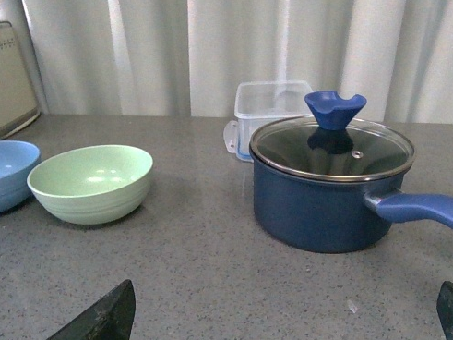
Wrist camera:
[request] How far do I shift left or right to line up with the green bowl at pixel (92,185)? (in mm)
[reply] Best guess: 214mm to the left.
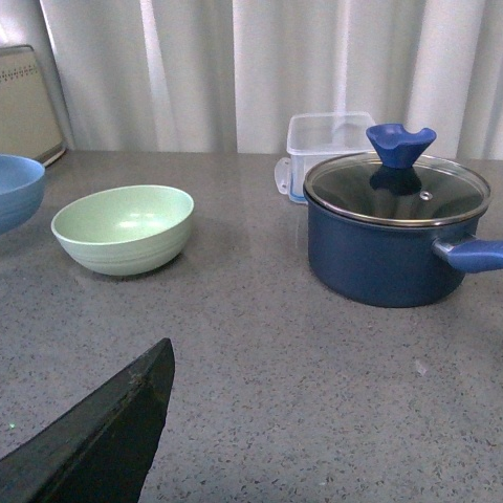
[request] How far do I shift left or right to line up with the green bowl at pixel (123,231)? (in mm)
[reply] Best guess: 215mm to the left.
